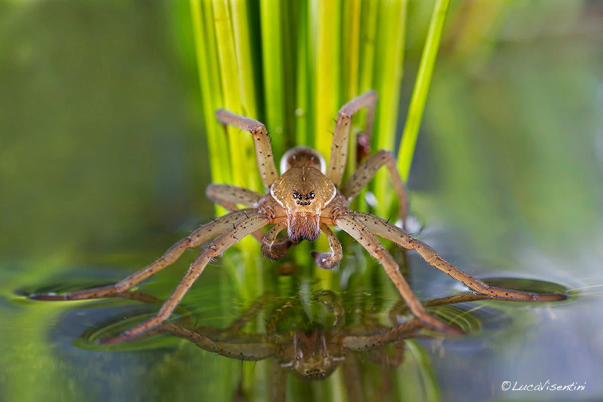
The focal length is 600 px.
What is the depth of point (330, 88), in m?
0.047
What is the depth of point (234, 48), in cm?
4.5
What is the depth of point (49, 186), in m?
0.057
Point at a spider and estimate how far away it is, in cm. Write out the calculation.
Pixel: (301, 220)
Opposite edges: (30, 296), (562, 296)
Size in pixels = 562 − 30 = 532 px
Physical size ≈ 3.8 cm
Depth = focal length × physical size ÷ size in pixels = 600 × 3.8 ÷ 532 = 4.3 cm
